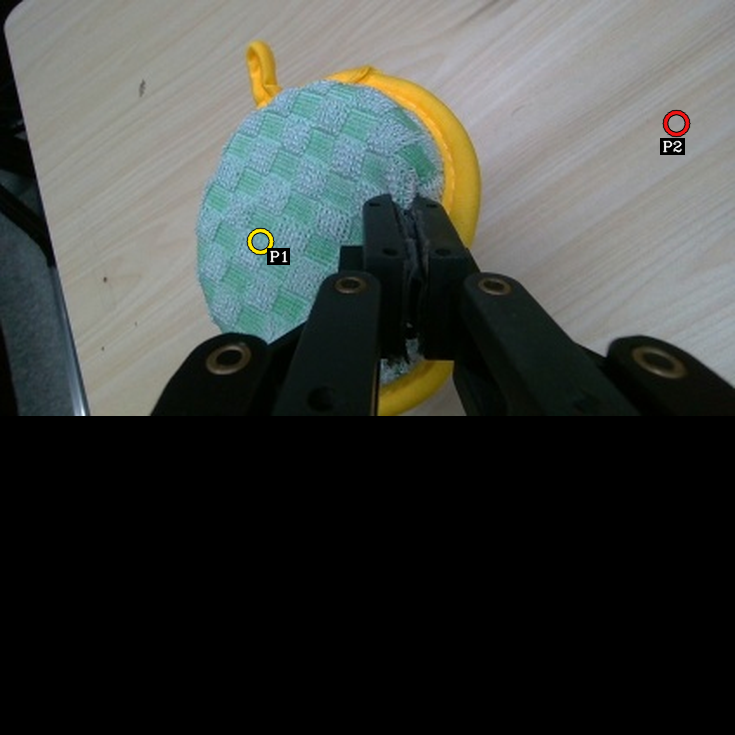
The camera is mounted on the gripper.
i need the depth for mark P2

The distance between the lens and mark P2 is 0.188 m.

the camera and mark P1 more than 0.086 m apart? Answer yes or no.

Yes

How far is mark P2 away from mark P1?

Straight-line distance, mark P2 to mark P1: 0.208 m.

